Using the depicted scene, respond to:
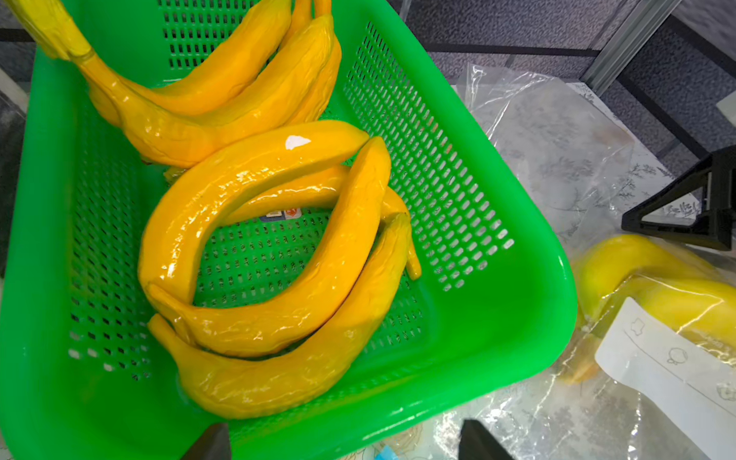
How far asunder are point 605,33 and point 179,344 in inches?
28.02

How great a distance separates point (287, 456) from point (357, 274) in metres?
0.121

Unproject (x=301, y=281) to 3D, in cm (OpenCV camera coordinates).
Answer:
(-4.2, 3.0, 21.3)

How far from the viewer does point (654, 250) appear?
0.290 meters

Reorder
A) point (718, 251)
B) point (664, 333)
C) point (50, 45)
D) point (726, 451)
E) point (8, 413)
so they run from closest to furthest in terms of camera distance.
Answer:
point (8, 413)
point (50, 45)
point (726, 451)
point (664, 333)
point (718, 251)

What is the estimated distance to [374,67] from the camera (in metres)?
0.328

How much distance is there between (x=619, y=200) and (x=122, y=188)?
0.502 metres

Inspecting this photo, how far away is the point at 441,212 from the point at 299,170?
0.110 m

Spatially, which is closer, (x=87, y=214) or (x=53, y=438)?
(x=53, y=438)

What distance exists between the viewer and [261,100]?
24.8cm

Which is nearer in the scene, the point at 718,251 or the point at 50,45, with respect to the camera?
the point at 50,45

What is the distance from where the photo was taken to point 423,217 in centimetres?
28.4

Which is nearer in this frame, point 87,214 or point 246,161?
point 87,214

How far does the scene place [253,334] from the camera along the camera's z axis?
0.189m

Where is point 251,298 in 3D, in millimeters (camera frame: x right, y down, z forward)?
(-82, 45, 235)

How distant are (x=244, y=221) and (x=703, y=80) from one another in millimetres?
646

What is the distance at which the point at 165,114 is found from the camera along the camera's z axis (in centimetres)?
19.9

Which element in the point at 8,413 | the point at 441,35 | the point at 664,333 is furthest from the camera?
the point at 441,35

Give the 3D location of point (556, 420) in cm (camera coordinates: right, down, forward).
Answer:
(13.5, 12.9, 25.9)

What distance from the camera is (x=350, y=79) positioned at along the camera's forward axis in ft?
1.179

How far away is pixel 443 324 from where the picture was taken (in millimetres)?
260

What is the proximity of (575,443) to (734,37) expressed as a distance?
1.808ft

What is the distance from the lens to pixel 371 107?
335 millimetres
